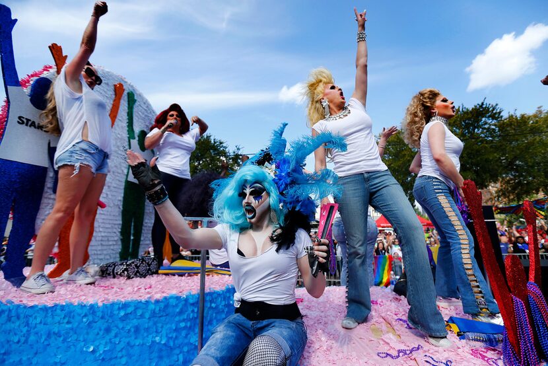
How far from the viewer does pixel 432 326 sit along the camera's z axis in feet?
6.39

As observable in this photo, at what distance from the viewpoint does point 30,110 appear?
2.42 m

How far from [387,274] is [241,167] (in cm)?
366

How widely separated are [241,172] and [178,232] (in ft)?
1.62

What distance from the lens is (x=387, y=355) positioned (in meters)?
1.91

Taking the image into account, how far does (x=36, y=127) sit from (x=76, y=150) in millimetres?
571

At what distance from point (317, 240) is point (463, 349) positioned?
1.18m

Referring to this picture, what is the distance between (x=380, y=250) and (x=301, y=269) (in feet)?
30.9

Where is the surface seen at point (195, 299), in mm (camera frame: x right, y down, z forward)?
(-458, 683, 1916)

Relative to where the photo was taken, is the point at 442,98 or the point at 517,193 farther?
the point at 517,193

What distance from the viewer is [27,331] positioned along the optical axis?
64.8 inches

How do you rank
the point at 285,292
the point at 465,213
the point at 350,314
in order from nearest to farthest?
the point at 285,292
the point at 350,314
the point at 465,213

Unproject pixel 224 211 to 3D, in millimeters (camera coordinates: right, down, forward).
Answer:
(-286, 165, 1878)

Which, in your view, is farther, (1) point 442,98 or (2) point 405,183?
(2) point 405,183

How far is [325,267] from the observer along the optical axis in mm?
1540

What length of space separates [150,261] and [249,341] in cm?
162

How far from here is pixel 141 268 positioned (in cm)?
273

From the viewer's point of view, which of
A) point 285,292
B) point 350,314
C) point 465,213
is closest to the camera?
point 285,292

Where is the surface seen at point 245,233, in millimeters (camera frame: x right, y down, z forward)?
(-155, 279, 1807)

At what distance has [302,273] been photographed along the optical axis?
1.74 m

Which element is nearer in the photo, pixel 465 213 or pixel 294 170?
pixel 294 170

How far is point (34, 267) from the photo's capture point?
2.03 meters

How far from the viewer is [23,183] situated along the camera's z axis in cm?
242
